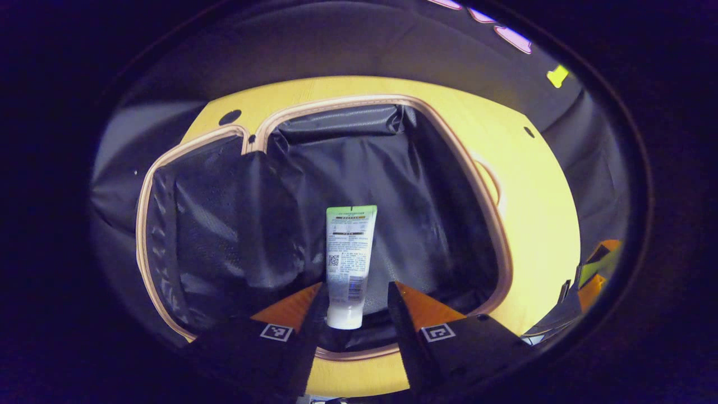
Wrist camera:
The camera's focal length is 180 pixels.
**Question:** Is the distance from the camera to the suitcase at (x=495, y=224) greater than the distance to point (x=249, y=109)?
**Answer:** No

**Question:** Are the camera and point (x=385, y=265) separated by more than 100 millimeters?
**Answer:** Yes

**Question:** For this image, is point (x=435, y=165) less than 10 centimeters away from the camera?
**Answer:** No

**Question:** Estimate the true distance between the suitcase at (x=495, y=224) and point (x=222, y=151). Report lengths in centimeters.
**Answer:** 31.0

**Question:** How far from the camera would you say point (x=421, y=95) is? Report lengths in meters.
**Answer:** 0.298

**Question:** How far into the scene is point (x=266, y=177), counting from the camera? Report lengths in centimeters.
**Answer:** 15.7

